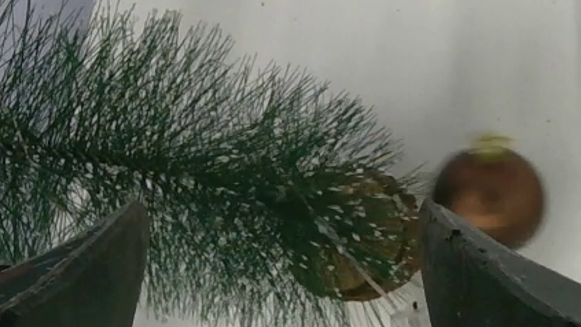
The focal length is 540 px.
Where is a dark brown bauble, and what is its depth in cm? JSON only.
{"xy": [488, 186], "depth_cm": 27.1}
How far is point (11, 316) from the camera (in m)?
0.076
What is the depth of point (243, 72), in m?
0.452
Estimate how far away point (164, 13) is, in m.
0.544
